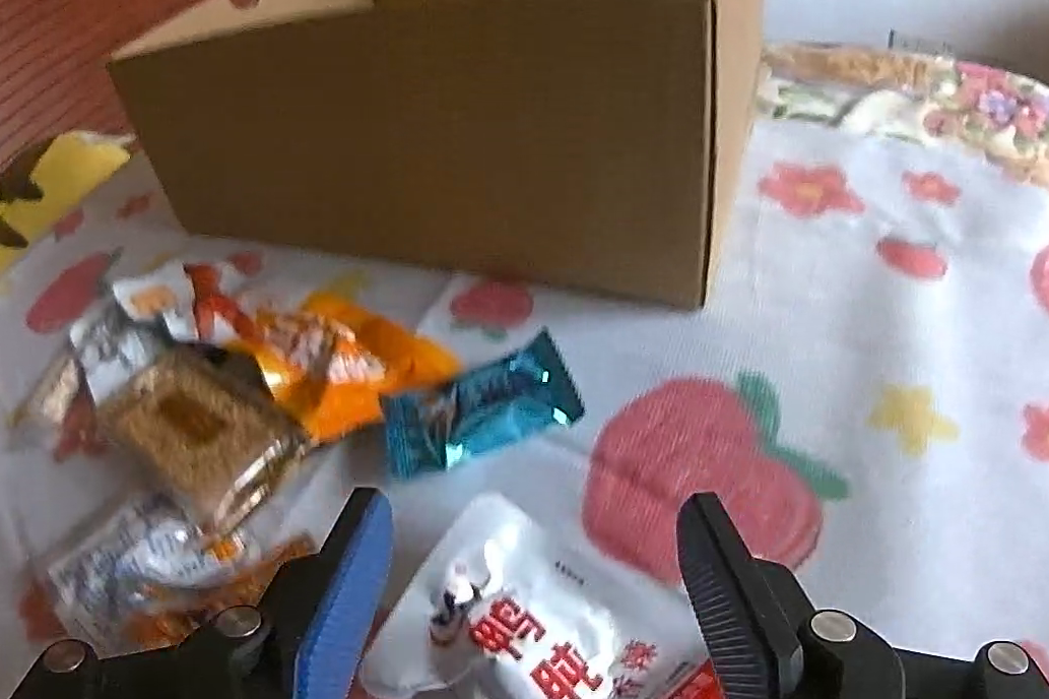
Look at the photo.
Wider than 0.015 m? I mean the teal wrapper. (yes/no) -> Yes
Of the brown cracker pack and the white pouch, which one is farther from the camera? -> The brown cracker pack
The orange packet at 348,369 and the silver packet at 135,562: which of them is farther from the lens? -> The orange packet
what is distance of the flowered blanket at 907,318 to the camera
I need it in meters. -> Roughly 0.217 m
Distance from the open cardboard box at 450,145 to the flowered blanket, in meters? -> Roughly 0.189 m
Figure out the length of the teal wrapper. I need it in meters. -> Roughly 0.065 m
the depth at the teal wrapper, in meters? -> Roughly 0.196 m
